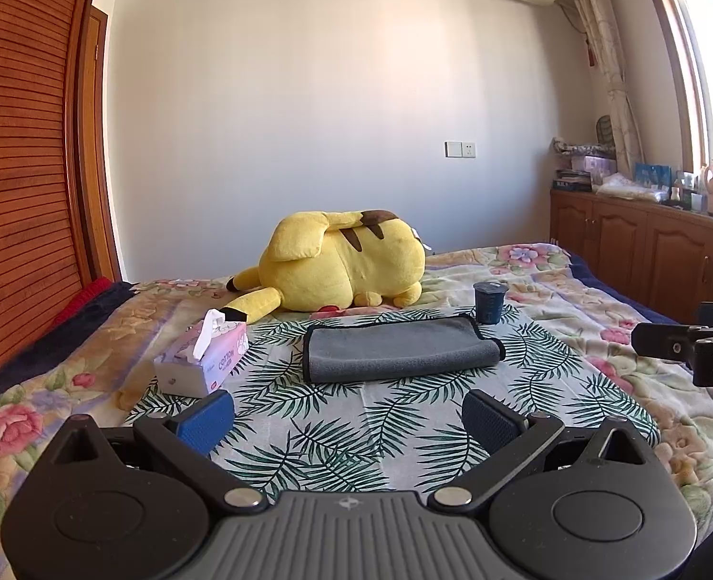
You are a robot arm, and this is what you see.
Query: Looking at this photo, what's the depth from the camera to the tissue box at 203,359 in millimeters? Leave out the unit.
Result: 436
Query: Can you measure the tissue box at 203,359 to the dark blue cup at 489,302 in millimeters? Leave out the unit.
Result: 491
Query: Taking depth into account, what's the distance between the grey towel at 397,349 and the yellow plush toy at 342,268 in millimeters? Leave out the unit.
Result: 299
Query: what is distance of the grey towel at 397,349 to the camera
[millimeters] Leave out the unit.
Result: 539
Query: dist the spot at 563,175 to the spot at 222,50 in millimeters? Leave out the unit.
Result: 1978
